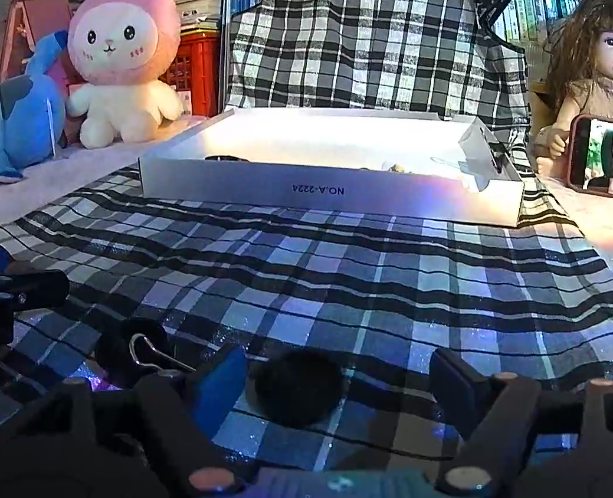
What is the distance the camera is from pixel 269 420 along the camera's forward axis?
0.155 meters

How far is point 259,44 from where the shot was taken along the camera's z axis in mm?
544

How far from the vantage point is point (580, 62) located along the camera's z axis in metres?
0.392

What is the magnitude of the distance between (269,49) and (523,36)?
14.17 inches

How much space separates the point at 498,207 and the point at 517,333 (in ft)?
0.416

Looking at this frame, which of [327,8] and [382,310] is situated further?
[327,8]

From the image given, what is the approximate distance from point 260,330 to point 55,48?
0.551 metres

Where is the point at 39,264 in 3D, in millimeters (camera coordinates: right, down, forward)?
(-181, 10, 259)

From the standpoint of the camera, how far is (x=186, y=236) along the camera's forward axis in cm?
29.2

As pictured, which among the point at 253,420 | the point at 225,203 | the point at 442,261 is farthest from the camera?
the point at 225,203

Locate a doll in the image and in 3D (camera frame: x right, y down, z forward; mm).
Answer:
(612, 71), at (332, -197, 370)

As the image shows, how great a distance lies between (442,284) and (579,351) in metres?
0.086

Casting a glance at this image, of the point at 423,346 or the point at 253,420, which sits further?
the point at 423,346

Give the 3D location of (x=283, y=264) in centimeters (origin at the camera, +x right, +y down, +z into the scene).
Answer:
(-1.3, 0.9, 25.2)

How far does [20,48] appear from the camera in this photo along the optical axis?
0.528 m

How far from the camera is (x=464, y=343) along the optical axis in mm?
192

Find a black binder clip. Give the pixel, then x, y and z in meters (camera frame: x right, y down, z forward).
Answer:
(140,352), at (-0.071, 0.044, 0.174)

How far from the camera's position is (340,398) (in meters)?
0.165

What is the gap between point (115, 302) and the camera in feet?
0.726
